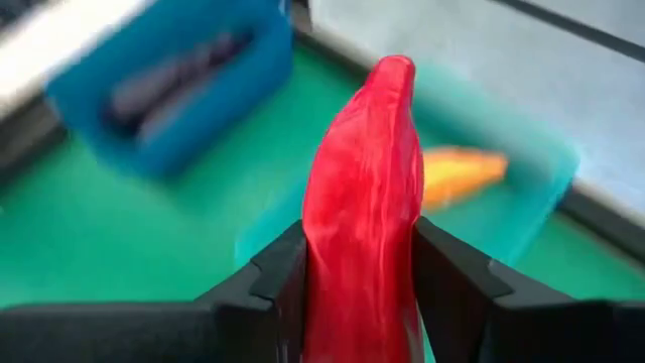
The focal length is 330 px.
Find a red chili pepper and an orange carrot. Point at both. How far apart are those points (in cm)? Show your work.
Red chili pepper: at (365, 202), depth: about 8.5 cm
Orange carrot: at (459, 172), depth: about 25.0 cm
Difference across the image: about 9.5 cm
Depth difference = 25.0 - 8.5 = 16.5 cm
Total distance = sqrt(difference across the image^2 + depth difference^2) = sqrt(9.5^2 + 16.5^2) = 19.0 cm
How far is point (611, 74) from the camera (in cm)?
118.3
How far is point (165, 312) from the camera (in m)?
0.037
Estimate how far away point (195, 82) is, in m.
0.276
